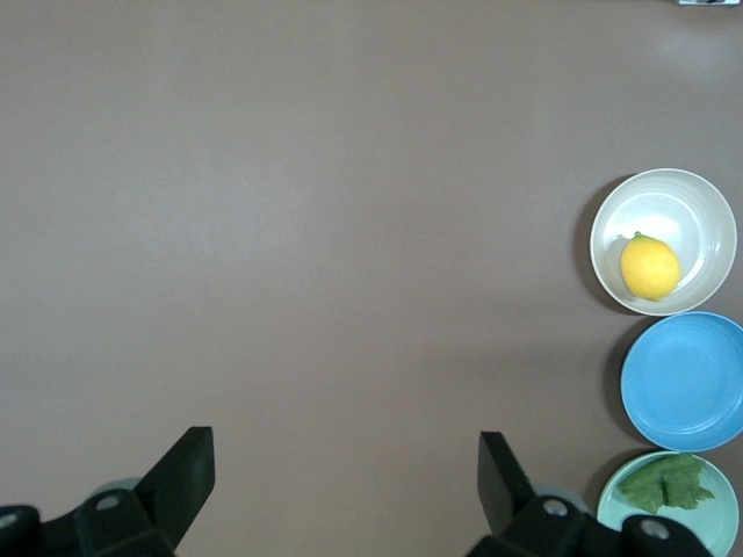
The actual distance between the mint plate at 614,511 and the beige plate at 606,226 is close to 16.1 inches.
The distance of the lettuce at 668,483 from the lemon at 649,265 is about 12.6 inches.
